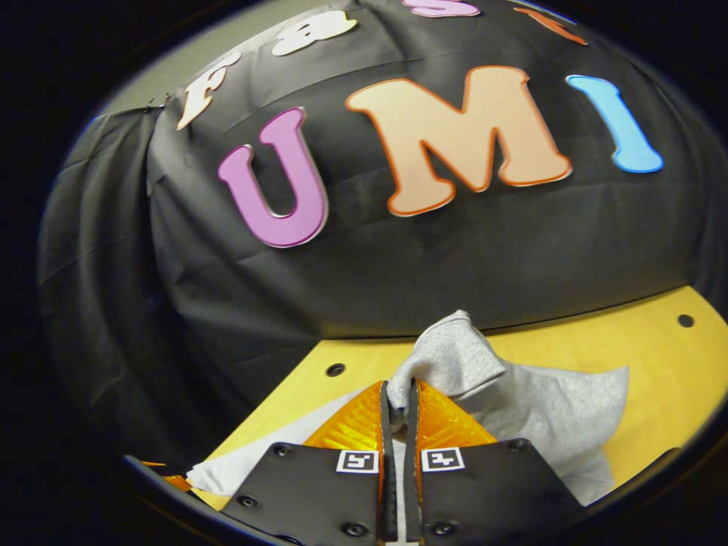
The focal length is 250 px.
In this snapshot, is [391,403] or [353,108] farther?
[353,108]

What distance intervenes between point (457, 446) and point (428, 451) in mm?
15

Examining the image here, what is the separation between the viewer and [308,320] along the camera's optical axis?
630 mm

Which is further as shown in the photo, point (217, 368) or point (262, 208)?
point (217, 368)

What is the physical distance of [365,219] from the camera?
0.464 meters

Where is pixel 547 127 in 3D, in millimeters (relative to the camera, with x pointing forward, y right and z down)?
(290, 338, -332)

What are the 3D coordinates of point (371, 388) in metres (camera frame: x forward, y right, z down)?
(0.123, 0.002, 0.073)

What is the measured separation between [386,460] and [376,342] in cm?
53.8

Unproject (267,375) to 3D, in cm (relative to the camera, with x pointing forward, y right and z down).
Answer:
(70.2, -33.4, 37.8)

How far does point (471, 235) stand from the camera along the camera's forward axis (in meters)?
0.425

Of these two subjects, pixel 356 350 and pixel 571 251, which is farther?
pixel 356 350

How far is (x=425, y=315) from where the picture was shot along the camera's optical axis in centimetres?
52.1

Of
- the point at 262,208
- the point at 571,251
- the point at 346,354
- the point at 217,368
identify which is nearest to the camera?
the point at 571,251

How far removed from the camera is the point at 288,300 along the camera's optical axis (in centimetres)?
60.2

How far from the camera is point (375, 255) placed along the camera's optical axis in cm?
49.5

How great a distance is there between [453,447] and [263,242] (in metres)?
0.541

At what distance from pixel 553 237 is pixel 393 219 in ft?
1.046

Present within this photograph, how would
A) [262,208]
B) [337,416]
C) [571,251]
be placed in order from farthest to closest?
[262,208] > [571,251] > [337,416]

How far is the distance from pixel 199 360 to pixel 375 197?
884mm

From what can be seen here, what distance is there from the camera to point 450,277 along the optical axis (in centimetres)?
47.0

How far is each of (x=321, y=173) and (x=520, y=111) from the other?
0.422 m

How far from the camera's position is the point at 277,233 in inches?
19.43

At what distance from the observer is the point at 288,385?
1.684 feet
